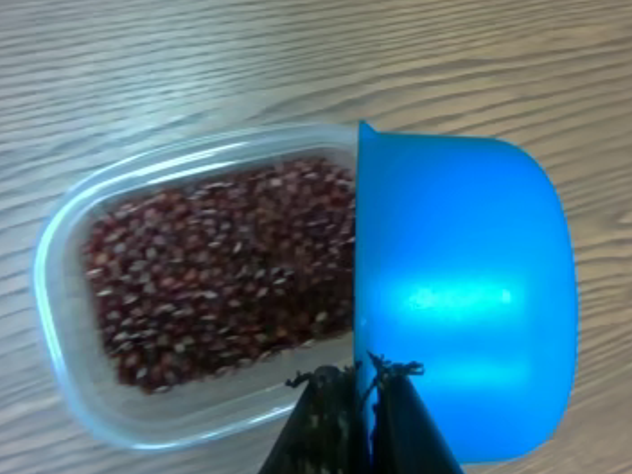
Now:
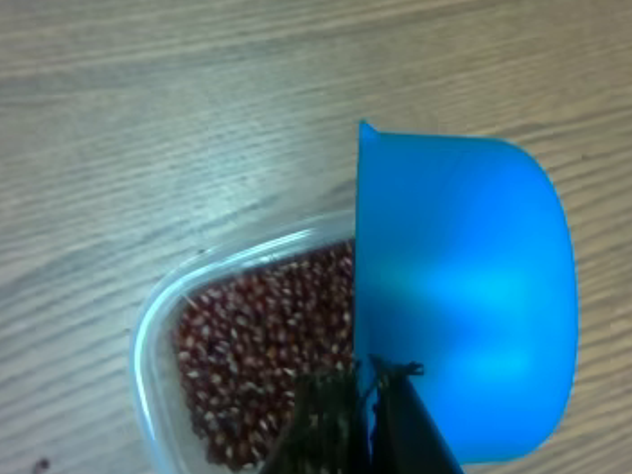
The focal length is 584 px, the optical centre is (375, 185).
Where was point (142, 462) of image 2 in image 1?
[48, 384]
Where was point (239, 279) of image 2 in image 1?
[158, 196]
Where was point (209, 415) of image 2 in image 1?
[120, 336]
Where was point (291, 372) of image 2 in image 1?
[212, 296]
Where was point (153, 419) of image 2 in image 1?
[59, 342]
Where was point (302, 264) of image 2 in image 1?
[227, 184]
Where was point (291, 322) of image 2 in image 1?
[214, 244]
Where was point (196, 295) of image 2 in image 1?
[109, 210]
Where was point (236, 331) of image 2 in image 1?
[153, 250]
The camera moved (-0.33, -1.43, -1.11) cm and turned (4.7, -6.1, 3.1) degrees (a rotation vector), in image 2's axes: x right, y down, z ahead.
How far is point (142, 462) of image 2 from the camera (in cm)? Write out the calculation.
Match in image 1: (48, 384)
Lens distortion: small
Without the rotation = (48, 384) rotated by (-4.7, 6.1, -3.1) degrees = (128, 443)
Shift in y = 443 − 462 = -19 px
Pixels from centre = 443 − 185 = 258 px
Depth = (focal length × move down − pixels from centre × move ahead) / shift = (584 × (-1.43) − 258 × (-1.11)) / (-19) = (-835.12 − (-286.38)) / (-19) = -548.74 / (-19) = 28.9 cm
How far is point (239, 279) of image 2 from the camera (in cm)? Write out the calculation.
Match in image 1: (158, 196)
Lens distortion: small
Without the rotation = (158, 196) rotated by (-4.7, 6.1, -3.1) degrees = (227, 253)
Shift in y = 253 − 279 = -26 px
Pixels from centre = 253 − 185 = 68 px
Depth = (focal length × move down − pixels from centre × move ahead) / shift = (584 × (-1.43) − 68 × (-1.11)) / (-26) = (-835.12 − (-75.48)) / (-26) = -759.64 / (-26) = 29.2 cm
